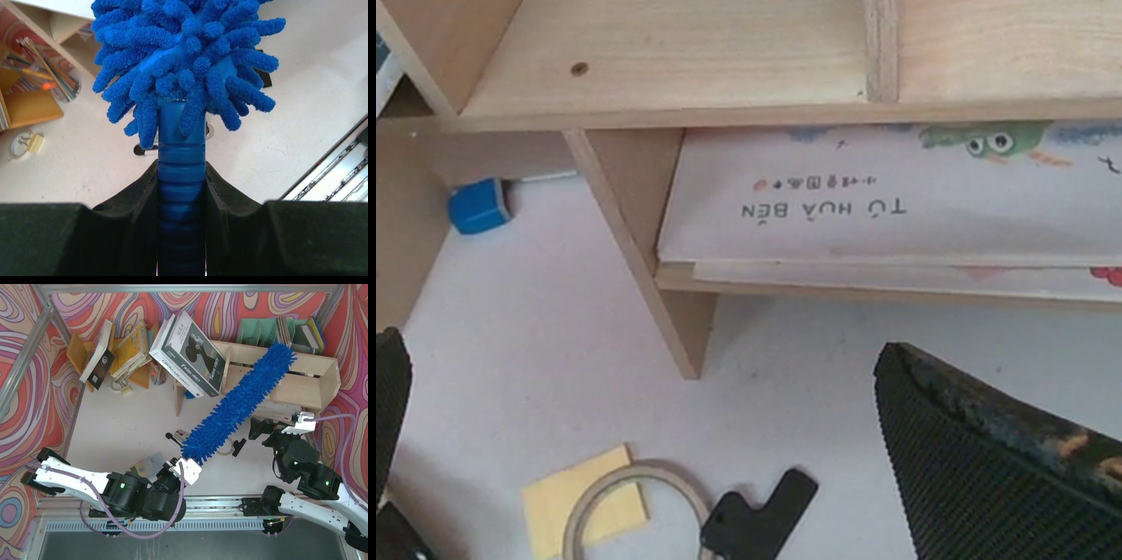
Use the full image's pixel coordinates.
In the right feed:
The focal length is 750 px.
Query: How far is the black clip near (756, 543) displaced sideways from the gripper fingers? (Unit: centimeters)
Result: My estimate is 6.2 cm to the right.
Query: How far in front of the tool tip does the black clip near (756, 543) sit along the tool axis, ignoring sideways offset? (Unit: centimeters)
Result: The black clip near (756, 543): 7.1 cm.
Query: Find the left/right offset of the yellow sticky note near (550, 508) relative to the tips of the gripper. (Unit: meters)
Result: Roughly 0.063 m to the left.
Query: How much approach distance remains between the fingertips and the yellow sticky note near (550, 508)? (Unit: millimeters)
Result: Something like 106 mm.
